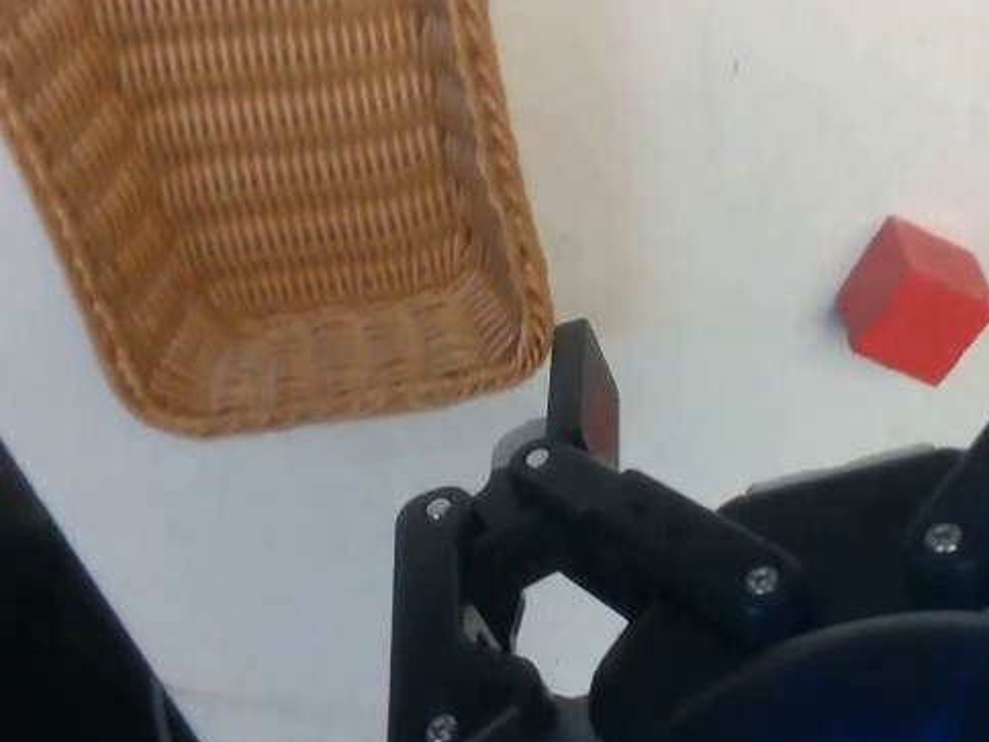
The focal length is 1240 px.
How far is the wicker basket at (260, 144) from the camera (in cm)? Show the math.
Real span ≈ 18.5 cm
Opposite edges: (39, 203), (511, 139)
Span in the image = √((511 − 39)² + (203 − 139)²) = 476 px
Depth = focal length × real span / span in the image = 1240 × 18.5 / 476 = 48.2 cm
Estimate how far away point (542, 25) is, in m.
0.518
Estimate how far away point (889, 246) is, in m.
0.569
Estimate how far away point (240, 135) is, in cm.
52.4
